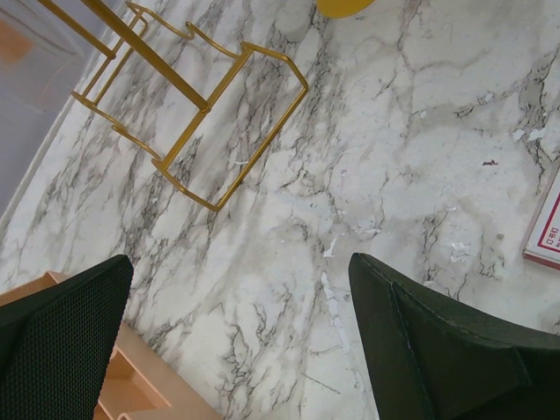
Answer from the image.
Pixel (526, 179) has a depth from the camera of 25.9 centimetres.
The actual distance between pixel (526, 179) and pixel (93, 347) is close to 27.1 centimetres.
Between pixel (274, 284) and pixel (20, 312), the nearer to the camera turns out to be pixel (20, 312).
